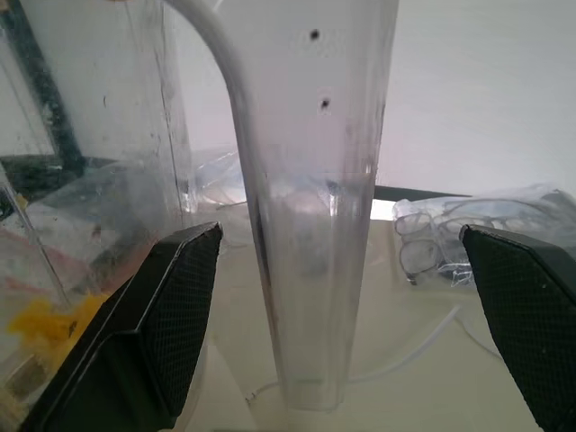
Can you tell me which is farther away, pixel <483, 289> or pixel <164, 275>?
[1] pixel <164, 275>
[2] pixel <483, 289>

2

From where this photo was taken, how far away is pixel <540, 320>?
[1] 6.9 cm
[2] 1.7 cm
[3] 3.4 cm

1

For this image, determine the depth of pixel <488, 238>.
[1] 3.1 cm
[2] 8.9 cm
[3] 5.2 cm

2

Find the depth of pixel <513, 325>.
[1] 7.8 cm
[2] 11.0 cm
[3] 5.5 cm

1

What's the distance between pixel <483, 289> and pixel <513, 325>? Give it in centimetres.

1.5 cm

